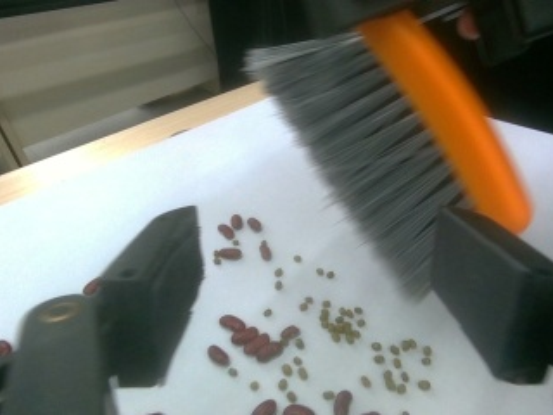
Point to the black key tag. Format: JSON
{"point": null}

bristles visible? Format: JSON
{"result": true}

